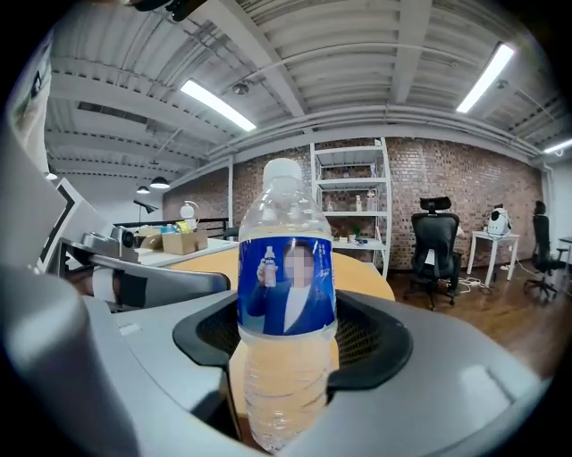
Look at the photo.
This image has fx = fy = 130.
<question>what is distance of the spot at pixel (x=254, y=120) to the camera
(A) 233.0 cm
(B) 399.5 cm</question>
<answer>(A)</answer>
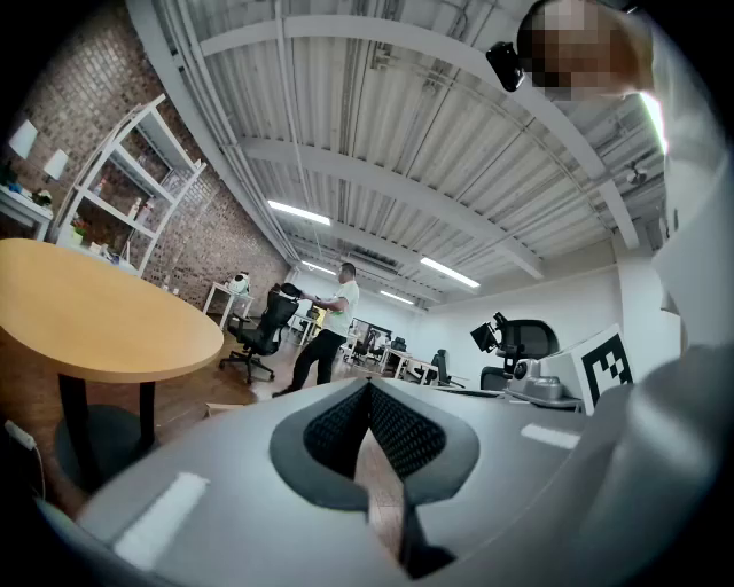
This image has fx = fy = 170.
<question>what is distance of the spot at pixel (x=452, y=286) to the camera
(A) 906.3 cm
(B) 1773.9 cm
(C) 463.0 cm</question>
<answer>(C)</answer>
